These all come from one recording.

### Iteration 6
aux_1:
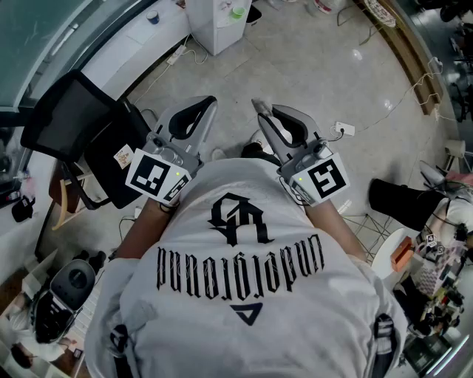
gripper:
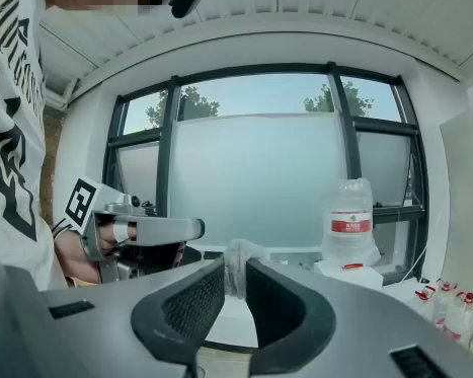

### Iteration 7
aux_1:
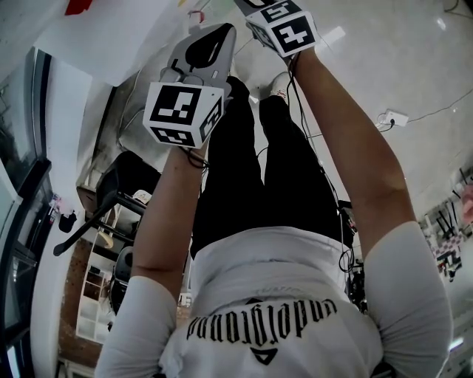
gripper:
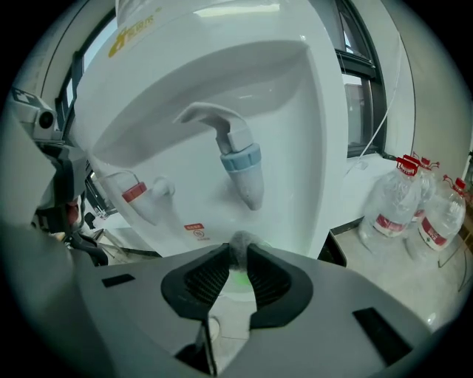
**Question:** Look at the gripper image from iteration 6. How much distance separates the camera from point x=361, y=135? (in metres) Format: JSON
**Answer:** {"value_m": 1.15}

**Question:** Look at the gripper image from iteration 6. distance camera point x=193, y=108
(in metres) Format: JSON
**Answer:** {"value_m": 1.45}

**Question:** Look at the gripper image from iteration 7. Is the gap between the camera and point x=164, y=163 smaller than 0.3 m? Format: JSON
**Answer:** {"value": true}

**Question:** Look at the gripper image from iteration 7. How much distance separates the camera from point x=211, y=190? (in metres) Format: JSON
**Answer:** {"value_m": 0.14}

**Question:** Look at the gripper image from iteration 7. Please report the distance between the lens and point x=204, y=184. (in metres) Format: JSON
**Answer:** {"value_m": 0.13}

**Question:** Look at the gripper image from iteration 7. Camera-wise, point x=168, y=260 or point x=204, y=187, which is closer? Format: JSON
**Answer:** {"value": "point x=168, y=260"}

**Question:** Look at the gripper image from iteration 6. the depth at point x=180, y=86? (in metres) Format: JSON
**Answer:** {"value_m": 1.48}

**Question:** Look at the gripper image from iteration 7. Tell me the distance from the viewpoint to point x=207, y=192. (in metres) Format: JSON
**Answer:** {"value_m": 0.14}

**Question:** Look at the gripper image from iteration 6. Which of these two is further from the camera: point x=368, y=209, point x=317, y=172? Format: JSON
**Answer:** {"value": "point x=317, y=172"}

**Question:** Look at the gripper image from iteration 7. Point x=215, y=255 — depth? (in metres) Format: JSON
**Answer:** {"value_m": 0.08}

